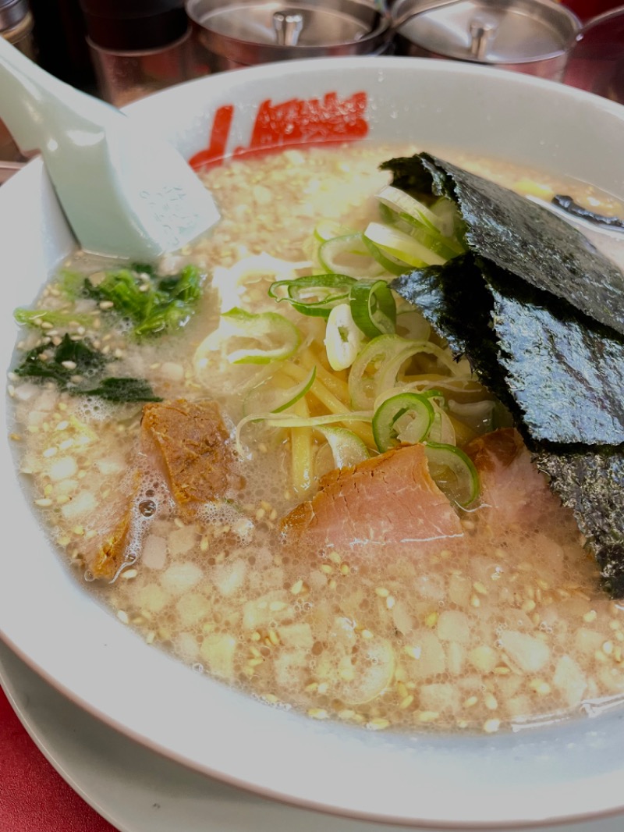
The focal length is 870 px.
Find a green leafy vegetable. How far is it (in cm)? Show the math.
Location: (82, 372)
Endpoints: (26, 355), (160, 400)
Size in the image = sqrt((160 - 26)^2 + (400 - 355)^2) = 141 px
True size: about 4.5 cm
Depth = focal length * true size / size in the image = 870 * 4.5 / 141 = 27.8 cm
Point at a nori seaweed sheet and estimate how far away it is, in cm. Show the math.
Location: (459, 315)
Endpoints: (428, 267), (519, 415)
Size in the image = sqrt((519 - 428)^2 + (415 - 267)^2) = 174 px
True size: about 4.9 cm
Depth = focal length * true size / size in the image = 870 * 4.9 / 174 = 24.5 cm
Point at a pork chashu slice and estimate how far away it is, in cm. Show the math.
Location: (375, 506)
Endpoints: (282, 520), (444, 494)
Size in the image = sqrt((444 - 282)^2 + (520 - 494)^2) = 164 px
True size: about 4.6 cm
Depth = focal length * true size / size in the image = 870 * 4.6 / 164 = 24.4 cm
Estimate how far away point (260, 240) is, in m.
0.34
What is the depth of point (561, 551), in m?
0.25
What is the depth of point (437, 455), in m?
0.25
